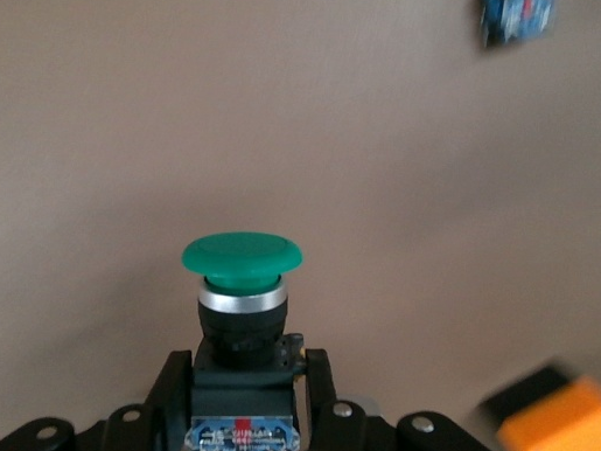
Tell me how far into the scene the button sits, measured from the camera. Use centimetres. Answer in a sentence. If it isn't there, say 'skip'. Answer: The photo places the button at a depth of 13.9 cm.
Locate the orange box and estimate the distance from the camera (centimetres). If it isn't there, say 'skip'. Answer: (573, 429), 32.2 cm
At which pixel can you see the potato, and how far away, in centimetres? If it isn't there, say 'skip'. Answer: skip
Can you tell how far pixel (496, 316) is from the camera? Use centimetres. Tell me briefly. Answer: Looking through the camera, pixel (496, 316) is about 36.2 cm away.
